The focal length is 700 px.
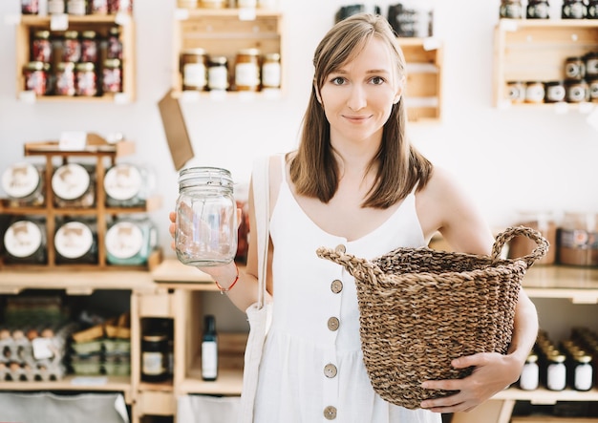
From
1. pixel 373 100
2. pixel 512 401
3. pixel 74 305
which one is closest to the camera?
pixel 373 100

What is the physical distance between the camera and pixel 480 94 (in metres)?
2.96

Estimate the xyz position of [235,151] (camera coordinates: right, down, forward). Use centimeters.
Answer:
(-28, -26, 302)

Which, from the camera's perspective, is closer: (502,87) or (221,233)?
(221,233)

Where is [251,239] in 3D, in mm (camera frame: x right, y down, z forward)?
(-102, 60, 1507)

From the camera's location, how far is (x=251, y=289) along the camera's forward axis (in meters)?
1.45

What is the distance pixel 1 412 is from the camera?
261 cm

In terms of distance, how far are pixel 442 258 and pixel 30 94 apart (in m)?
2.08

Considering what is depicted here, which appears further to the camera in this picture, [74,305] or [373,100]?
[74,305]

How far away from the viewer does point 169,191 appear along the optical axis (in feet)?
9.95

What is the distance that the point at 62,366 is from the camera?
2.68m

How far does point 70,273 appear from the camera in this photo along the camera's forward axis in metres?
2.74

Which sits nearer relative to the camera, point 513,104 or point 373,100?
point 373,100

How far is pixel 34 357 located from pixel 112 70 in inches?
45.8

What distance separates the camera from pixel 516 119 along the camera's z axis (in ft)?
9.77

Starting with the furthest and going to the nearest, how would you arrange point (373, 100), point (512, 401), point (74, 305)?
point (74, 305) → point (512, 401) → point (373, 100)

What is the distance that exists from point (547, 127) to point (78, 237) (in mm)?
2007

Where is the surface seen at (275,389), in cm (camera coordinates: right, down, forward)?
(-5, 35, 136)

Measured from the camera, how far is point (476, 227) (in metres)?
1.35

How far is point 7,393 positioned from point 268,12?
178 cm

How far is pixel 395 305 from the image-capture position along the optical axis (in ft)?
3.48

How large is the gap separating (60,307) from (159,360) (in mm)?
529

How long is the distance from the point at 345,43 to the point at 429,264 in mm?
436
